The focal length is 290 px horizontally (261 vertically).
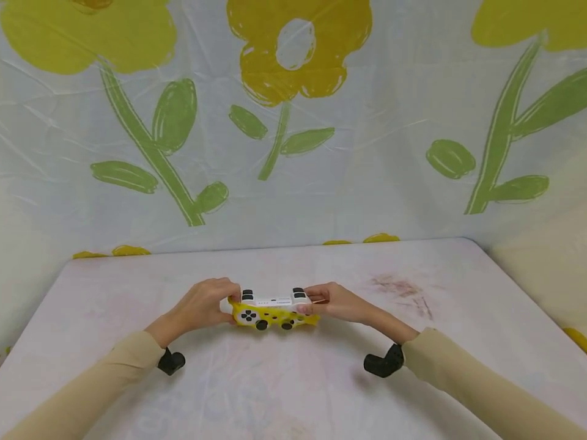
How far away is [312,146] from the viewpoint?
50.8cm

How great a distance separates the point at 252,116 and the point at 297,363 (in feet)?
1.488

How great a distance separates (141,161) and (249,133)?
210 mm

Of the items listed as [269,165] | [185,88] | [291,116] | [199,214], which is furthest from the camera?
[199,214]

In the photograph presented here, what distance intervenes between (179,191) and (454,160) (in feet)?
1.755

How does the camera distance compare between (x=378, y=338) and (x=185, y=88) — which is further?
(x=378, y=338)

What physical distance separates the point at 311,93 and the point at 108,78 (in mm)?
297

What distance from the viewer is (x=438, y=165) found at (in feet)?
1.987

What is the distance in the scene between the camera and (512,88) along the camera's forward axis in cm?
51.2

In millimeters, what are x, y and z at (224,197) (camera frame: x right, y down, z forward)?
(-140, -50, 563)

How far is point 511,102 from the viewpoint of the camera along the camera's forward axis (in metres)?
0.528

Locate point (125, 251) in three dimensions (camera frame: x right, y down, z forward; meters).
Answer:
(-0.421, 0.088, 0.662)

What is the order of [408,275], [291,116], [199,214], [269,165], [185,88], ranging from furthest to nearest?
1. [408,275]
2. [199,214]
3. [269,165]
4. [291,116]
5. [185,88]

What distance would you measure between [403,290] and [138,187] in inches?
23.15

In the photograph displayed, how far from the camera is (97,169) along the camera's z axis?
0.475 meters

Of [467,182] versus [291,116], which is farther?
[467,182]

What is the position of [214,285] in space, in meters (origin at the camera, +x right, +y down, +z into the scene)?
(-0.129, 0.115, 0.449)

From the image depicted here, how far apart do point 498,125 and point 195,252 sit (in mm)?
669

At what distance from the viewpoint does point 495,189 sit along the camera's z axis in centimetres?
65.6

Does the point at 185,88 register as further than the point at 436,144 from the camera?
No

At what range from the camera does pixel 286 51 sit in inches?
15.46

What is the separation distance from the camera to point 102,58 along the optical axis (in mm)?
353

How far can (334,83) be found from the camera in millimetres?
436
